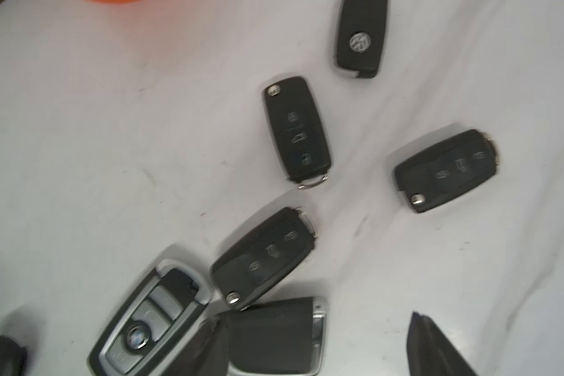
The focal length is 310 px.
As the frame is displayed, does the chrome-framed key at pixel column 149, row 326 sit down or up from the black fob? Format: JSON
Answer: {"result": "down"}
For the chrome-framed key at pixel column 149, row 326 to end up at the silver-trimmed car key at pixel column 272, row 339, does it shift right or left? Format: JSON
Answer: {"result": "right"}
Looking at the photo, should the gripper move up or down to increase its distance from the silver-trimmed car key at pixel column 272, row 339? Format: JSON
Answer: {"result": "up"}
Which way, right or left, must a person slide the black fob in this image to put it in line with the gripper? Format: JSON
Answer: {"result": "right"}
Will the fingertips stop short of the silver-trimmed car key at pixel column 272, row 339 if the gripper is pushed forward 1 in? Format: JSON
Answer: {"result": true}
